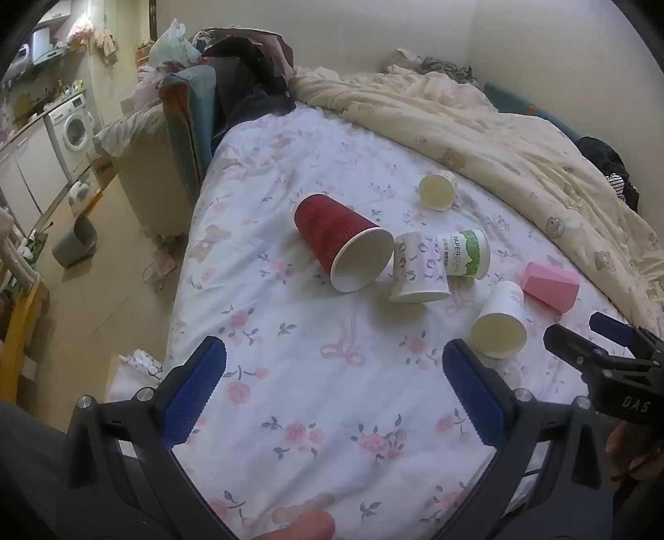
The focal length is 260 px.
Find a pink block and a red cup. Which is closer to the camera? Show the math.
Pink block: at (545, 285), depth: about 29.8 cm
Red cup: at (351, 248), depth: about 26.6 cm
Compare the depths: 26.6 < 29.8
Closer: red cup
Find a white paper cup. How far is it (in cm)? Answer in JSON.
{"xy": [499, 334], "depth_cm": 24.4}
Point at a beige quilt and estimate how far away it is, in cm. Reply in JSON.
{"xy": [519, 158], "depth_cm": 53.7}
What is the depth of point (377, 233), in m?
0.274
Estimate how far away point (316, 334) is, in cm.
26.6
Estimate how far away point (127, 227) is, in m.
1.015
